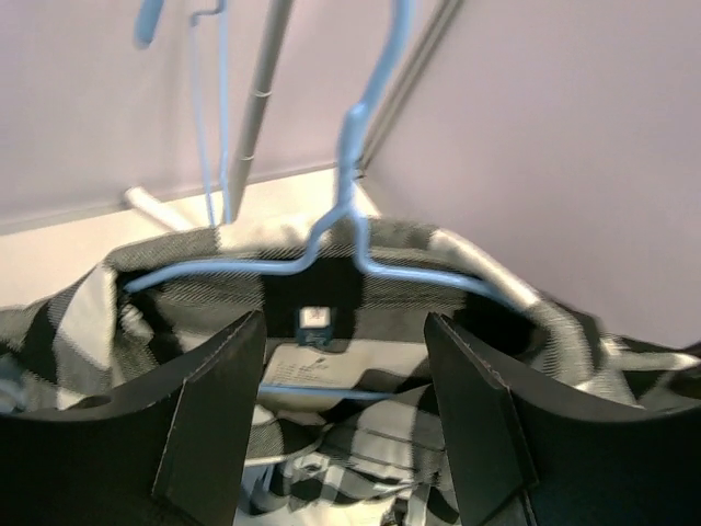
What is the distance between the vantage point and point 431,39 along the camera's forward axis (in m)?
0.828

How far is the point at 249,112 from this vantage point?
49.9cm

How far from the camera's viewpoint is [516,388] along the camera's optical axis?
0.081m

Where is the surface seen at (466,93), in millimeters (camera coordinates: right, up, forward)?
(220, 336, 822)

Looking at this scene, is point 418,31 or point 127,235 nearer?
point 127,235

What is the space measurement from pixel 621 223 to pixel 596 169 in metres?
0.095

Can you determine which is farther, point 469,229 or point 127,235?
point 469,229

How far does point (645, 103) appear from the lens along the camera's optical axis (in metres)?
0.610

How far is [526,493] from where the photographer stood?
0.070 m

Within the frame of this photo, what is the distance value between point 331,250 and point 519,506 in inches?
4.09

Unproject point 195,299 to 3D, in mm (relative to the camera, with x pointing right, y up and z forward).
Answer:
(-65, -13, 176)

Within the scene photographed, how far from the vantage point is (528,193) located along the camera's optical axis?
78.3cm

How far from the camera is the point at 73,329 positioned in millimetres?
158

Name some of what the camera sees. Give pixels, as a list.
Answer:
- light blue hanger [347, 175]

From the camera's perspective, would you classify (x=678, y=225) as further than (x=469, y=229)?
No

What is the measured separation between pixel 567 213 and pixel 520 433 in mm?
764

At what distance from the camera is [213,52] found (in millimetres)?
607

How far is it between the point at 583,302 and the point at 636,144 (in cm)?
28.0
